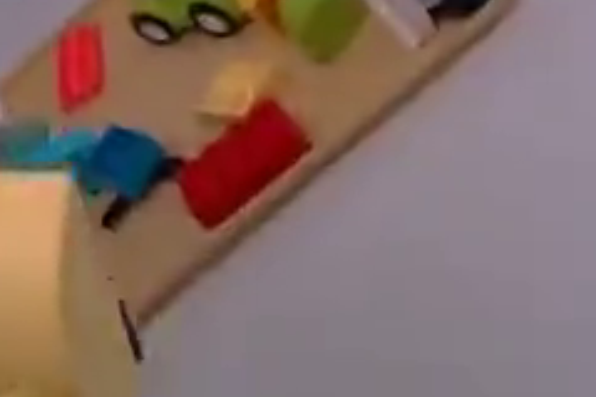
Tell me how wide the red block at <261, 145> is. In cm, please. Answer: 3.3 cm wide.
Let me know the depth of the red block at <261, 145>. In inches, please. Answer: Roughly 18.2 in.
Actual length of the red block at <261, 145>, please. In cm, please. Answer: 6.5 cm or so.
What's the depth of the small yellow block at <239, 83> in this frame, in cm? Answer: Depth: 50.2 cm.
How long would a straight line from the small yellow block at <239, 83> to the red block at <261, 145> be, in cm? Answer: Roughly 5.0 cm in a straight line.
